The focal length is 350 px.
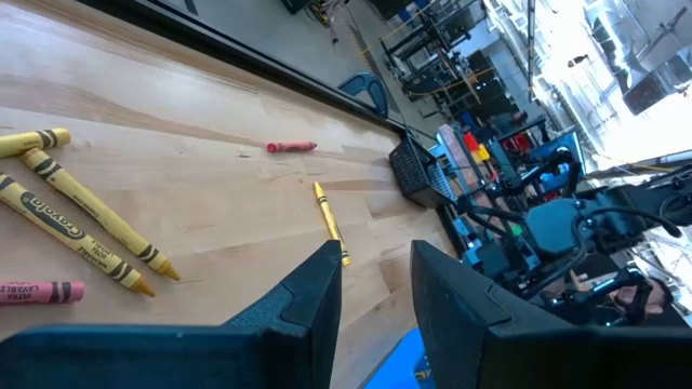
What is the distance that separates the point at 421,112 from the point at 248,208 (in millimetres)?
5029

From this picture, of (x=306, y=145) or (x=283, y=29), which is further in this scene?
(x=283, y=29)

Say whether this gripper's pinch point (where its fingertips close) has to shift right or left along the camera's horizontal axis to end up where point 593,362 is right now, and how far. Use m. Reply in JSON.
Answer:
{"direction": "right", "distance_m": 0.017}

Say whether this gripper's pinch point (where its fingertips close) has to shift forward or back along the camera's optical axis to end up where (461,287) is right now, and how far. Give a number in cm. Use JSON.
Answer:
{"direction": "back", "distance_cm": 3.6}

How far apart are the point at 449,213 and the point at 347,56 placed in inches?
161.19

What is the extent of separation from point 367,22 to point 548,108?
2.857m

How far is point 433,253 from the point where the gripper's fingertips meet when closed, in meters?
0.021

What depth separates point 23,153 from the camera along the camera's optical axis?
0.533ft

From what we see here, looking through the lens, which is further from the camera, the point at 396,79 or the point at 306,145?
the point at 396,79

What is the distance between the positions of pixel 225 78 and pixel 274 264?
185 mm

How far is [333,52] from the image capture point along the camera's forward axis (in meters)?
4.047

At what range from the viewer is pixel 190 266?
212 mm

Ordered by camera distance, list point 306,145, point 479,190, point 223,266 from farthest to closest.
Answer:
1. point 479,190
2. point 306,145
3. point 223,266

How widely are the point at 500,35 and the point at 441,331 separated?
5130 mm

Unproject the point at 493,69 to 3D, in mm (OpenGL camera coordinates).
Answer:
(1858, 1639, -4451)

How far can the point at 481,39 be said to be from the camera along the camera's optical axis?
14.702ft

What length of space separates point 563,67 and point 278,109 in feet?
15.554

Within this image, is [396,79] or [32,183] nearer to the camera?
[32,183]

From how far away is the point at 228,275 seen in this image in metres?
0.232

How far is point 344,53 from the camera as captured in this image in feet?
14.321

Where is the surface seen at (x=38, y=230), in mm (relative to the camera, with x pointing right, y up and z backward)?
(-140, -15, -156)

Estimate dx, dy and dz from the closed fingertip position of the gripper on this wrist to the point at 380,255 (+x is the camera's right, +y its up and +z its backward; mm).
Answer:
(29, -52, -325)

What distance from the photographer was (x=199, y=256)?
0.220 meters

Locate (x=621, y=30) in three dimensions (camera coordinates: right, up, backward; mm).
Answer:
(2827, 1731, -3587)

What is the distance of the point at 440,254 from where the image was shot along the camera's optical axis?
0.092 m

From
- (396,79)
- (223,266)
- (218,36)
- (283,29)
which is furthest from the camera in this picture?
(396,79)

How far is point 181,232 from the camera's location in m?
0.217
